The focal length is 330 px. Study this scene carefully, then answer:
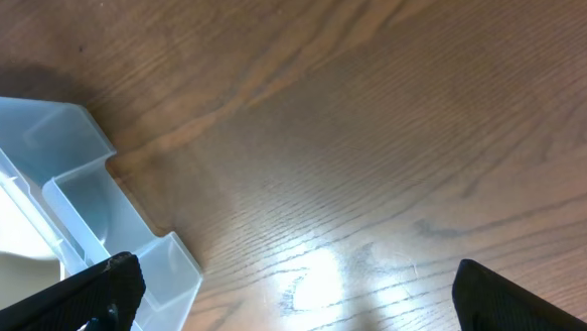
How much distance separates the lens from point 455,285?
0.302 ft

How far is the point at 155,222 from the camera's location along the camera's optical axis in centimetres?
35.4

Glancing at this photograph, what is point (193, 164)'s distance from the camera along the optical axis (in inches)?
13.25

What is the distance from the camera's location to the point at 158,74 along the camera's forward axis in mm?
320

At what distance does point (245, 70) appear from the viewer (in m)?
0.312

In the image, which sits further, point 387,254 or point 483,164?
point 387,254

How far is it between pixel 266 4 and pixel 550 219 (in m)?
0.339

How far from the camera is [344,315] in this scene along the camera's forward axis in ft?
1.165

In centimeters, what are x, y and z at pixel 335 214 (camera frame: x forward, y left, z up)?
(33.3, -4.3, -5.0)

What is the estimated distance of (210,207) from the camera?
34.4 cm

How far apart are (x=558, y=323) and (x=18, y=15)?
45.1cm

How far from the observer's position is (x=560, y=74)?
288 millimetres

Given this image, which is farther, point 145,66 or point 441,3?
point 145,66

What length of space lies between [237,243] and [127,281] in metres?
0.262

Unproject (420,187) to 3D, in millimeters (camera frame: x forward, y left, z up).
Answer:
(319, -124, -21)

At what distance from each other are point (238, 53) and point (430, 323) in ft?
1.119

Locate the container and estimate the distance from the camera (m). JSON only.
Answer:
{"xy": [96, 216], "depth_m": 0.330}
